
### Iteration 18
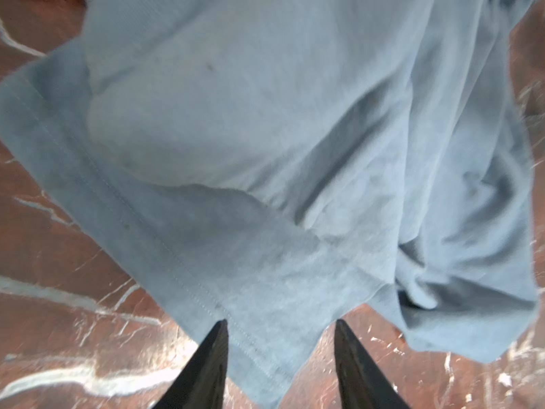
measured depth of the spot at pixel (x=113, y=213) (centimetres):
11.8
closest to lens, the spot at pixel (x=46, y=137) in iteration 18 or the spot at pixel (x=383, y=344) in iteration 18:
spot at pixel (x=46, y=137) in iteration 18

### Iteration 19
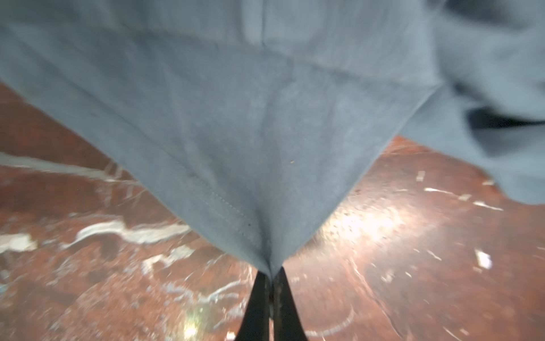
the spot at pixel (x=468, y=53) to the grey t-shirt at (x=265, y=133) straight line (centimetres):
9.4
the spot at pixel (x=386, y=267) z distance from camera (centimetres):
11.9
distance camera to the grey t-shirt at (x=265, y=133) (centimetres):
10.2
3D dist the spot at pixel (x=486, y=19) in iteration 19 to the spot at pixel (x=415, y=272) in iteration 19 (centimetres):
12.4
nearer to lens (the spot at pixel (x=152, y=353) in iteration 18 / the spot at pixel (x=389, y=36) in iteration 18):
spot at pixel (x=389, y=36) in iteration 18
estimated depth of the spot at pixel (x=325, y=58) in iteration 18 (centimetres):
10.2
